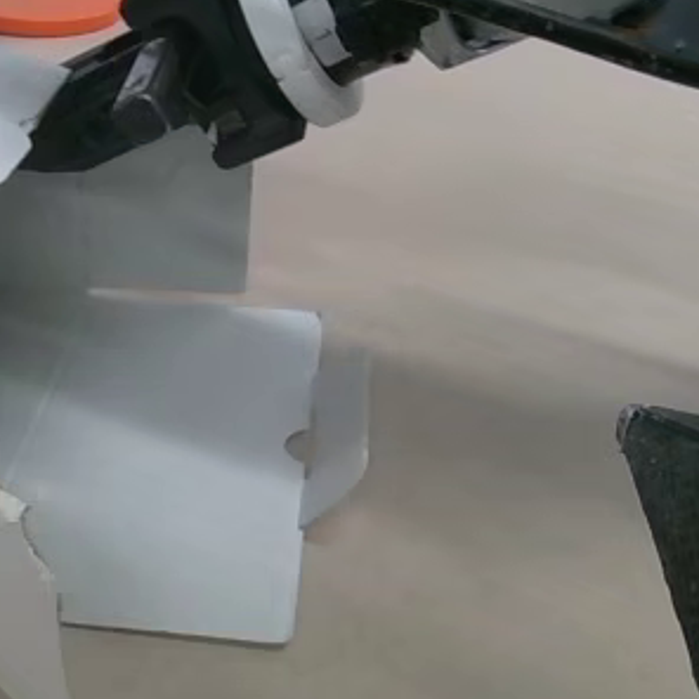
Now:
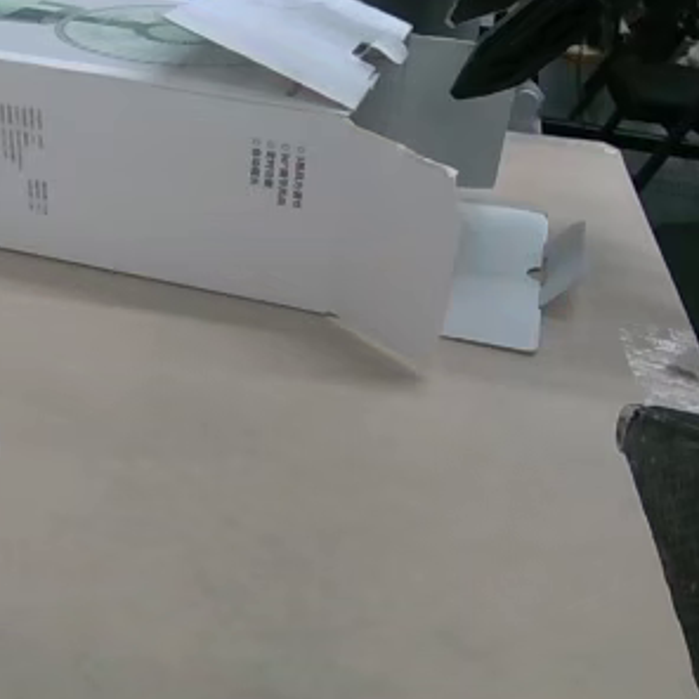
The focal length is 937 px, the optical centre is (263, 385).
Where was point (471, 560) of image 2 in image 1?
hidden
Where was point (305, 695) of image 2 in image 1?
[495, 539]
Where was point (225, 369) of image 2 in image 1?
[470, 270]
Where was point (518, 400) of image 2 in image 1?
out of view
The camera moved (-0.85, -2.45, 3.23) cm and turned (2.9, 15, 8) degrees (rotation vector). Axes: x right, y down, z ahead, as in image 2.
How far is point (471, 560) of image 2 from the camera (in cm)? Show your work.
Match in image 1: hidden, so can't triangulate
Depth by eye ≈ 26.7 cm
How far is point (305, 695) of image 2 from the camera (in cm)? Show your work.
Match in image 1: (495, 539)
Lens distortion: small
With the camera's turn undone = (495, 539) rotated by (-2.9, -15, -8) degrees = (269, 566)
Shift in y = 566 − 695 = -129 px
Pixels from centre = 566 − 385 = 181 px
Depth = (focal length × move down − pixels from centre × move ahead) / shift = (937 × (-2.45) − 181 × 3.23) / (-129) = (-2295.65 − 584.63) / (-129) = -2880.28 / (-129) = 22.3 cm
